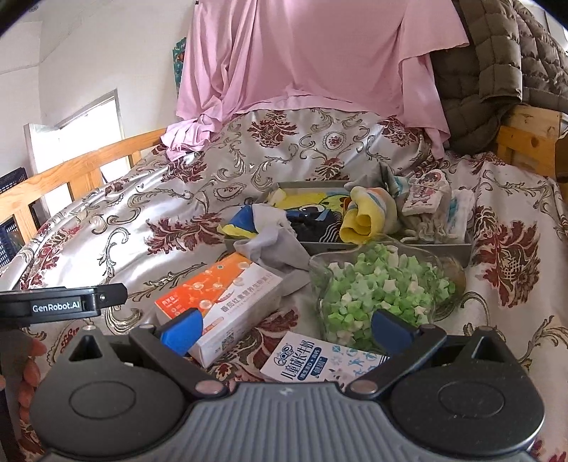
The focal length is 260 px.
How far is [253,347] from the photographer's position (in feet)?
0.83

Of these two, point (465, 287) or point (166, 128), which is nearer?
point (465, 287)

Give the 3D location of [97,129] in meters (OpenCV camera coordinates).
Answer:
(-1.315, -0.811, 1.337)

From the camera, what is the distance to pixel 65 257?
28.5cm

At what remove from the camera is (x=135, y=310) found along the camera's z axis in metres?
0.28

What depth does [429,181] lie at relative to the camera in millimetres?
345

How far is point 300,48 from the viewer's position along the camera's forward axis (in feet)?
2.80

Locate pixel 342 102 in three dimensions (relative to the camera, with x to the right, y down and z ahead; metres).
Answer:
(0.184, -0.484, 0.775)

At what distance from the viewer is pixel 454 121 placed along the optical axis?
0.58 meters

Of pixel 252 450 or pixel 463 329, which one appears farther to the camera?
pixel 463 329

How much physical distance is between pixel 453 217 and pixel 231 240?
0.33 meters

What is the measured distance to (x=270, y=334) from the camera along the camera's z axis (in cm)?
27.2

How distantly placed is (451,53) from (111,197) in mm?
1001

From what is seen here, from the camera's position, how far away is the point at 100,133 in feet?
4.42

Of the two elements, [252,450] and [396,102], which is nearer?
[252,450]

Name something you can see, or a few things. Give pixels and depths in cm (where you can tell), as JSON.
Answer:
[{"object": "grey sock", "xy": [273, 245], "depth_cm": 34.3}, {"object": "quilted jacket", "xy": [497, 64]}, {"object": "pink sheet", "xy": [320, 57], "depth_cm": 86.2}, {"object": "orange box", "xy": [220, 295], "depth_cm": 27.0}]

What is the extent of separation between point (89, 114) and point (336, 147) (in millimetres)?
1807

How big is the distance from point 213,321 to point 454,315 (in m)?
0.24
